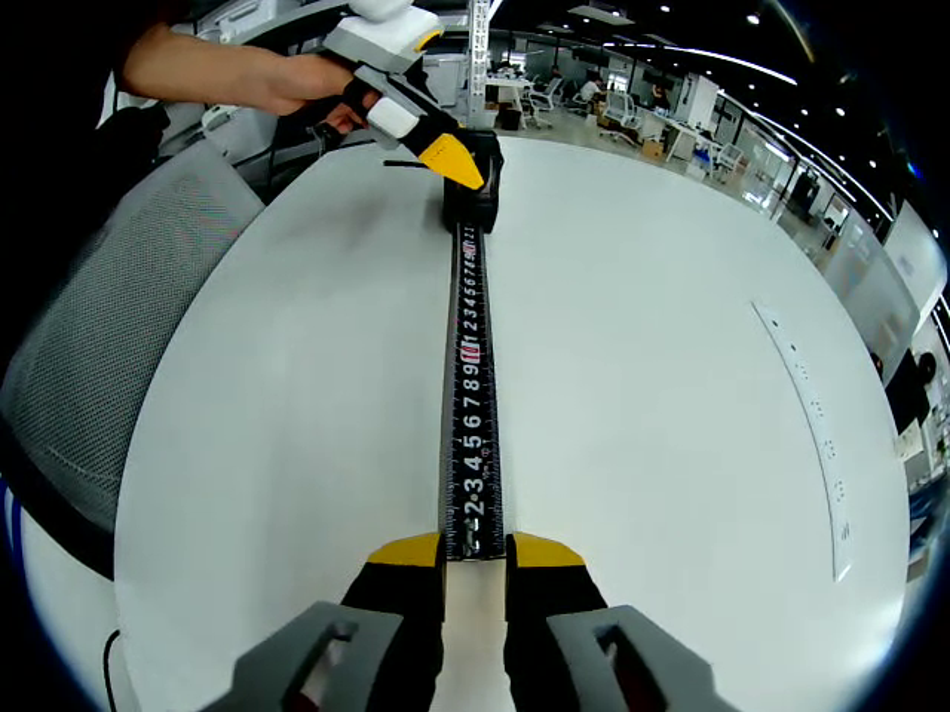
Edge to edge, the tape measure near <472, 525> spans 2.3 centimetres.
The camera is separated from the tape measure near <472, 525> by 11.3 centimetres.
